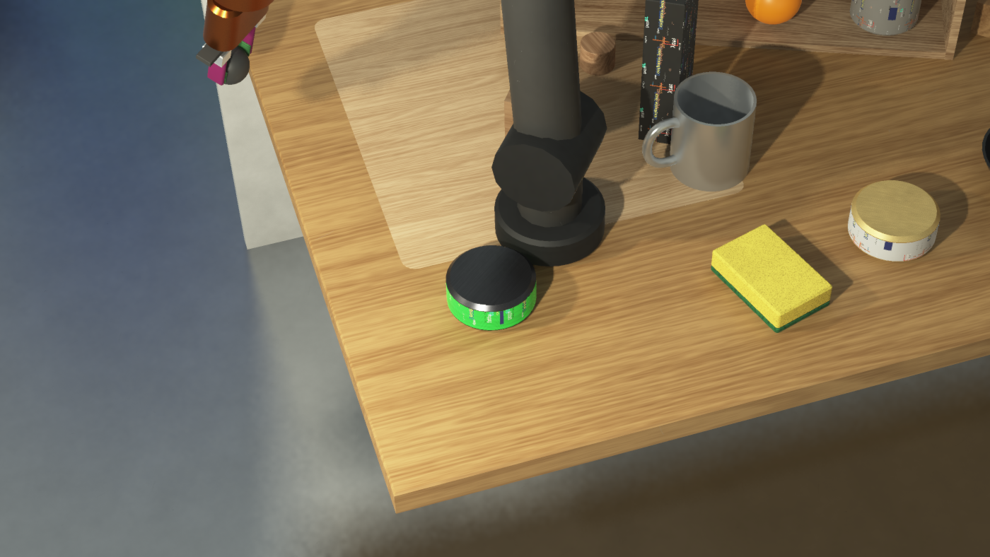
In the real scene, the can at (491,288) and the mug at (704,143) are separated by 0.27 m, point to point.
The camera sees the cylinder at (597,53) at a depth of 1.87 m.
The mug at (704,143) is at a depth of 1.72 m.
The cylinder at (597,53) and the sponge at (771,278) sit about 0.36 m from each other.
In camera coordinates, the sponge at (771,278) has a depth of 1.65 m.
